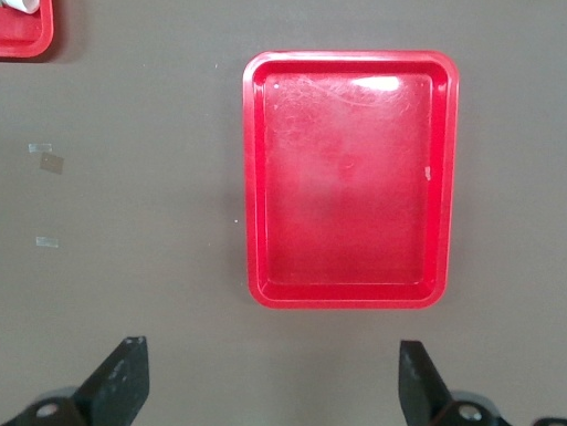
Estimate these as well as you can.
distance from camera to the red tray located at (352, 131) ... 21.9 inches
width across the red tray located at (352, 131) ... 10.2 inches
